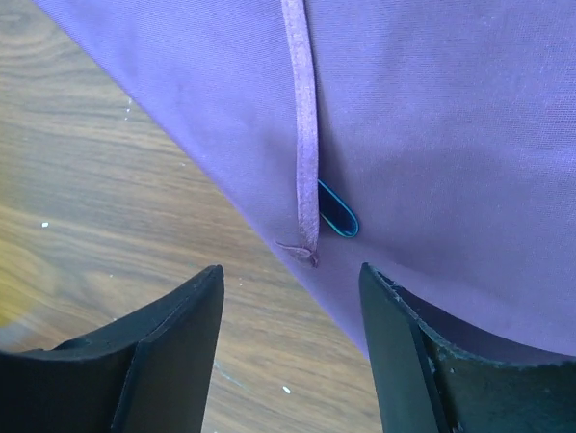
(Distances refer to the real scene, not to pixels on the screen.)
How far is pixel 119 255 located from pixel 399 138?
20.0cm

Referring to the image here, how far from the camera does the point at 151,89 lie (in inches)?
7.16

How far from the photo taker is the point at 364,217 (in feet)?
0.518

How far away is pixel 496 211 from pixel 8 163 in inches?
12.18

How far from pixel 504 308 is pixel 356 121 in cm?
9.3

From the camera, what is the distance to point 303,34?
0.138 m

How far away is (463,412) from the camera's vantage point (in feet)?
0.192

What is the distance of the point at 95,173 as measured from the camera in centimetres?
23.0

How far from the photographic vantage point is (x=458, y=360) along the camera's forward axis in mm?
59

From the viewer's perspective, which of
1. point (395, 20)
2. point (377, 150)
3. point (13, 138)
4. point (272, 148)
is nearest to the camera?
point (395, 20)

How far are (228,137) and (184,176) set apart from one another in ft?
0.129

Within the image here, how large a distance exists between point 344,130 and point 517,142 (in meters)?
0.059

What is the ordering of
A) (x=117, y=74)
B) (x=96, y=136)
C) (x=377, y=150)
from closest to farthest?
(x=377, y=150) < (x=117, y=74) < (x=96, y=136)

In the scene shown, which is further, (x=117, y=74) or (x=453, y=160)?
(x=117, y=74)

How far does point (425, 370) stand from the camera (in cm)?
7.4

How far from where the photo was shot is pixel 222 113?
0.169 m

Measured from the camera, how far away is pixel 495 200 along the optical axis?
132 millimetres

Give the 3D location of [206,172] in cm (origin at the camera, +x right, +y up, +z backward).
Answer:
(-4.0, 2.2, -18.8)

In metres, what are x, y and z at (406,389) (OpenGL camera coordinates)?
(0.028, -0.040, -0.086)

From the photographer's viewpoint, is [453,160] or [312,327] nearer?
[453,160]

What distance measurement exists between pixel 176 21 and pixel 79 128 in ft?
0.326

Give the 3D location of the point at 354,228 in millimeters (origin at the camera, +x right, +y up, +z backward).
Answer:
(28, -5, -160)
